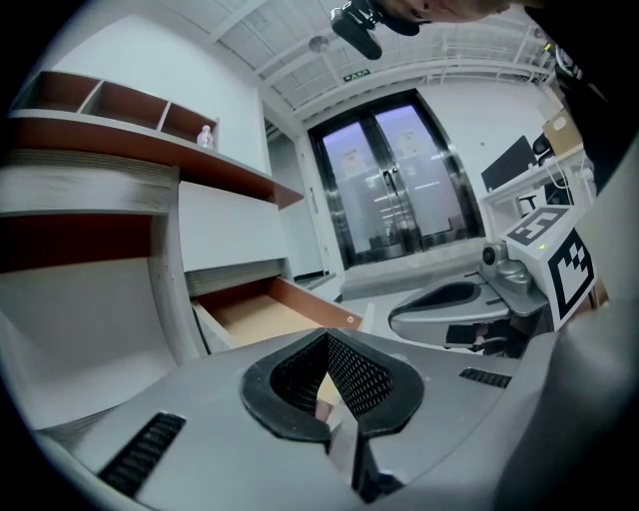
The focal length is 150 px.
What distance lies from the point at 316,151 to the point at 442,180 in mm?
1841

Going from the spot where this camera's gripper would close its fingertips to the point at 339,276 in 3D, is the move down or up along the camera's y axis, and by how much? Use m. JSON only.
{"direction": "down", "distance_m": 0.235}

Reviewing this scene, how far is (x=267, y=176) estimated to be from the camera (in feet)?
0.873

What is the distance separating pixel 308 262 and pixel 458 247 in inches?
76.20

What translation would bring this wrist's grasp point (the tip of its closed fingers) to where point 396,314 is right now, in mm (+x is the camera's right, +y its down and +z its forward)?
(63, 6, 22)

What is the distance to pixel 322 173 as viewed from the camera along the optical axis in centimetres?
206.7

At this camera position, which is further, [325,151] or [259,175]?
[325,151]

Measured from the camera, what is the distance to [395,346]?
69 mm

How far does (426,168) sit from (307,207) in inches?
66.50

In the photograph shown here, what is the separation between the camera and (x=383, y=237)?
6.114 ft

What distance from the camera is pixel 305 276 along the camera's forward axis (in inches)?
84.50

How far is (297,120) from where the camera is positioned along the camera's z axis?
1.813 m

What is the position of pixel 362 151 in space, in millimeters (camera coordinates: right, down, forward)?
(555, -1463, 1872)

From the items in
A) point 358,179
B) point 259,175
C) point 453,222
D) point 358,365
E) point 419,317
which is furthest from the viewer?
point 358,179

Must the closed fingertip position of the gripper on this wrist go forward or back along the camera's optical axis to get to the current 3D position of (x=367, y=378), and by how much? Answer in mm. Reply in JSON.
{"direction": "back", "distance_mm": 49}

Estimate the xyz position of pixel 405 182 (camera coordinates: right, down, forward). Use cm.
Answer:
(105.0, -92.0, 169.2)

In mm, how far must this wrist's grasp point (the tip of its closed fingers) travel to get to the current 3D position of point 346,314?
178

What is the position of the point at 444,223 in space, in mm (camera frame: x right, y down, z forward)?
(1472, -374, 1534)

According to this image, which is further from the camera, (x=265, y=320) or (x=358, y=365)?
(x=265, y=320)

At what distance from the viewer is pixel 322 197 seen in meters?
1.906

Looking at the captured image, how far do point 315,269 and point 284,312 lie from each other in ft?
5.973

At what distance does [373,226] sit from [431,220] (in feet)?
2.413

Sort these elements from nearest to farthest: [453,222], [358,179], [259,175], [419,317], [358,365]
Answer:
[358,365], [419,317], [259,175], [453,222], [358,179]

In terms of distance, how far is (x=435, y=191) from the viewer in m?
1.548

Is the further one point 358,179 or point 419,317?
point 358,179

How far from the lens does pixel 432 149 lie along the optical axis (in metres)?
1.496

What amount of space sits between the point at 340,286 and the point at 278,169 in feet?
6.734
